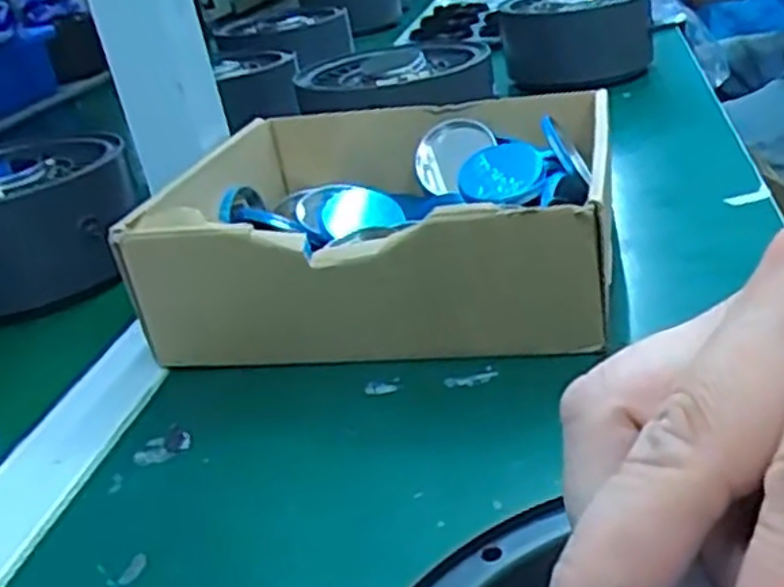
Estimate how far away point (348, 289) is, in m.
0.399
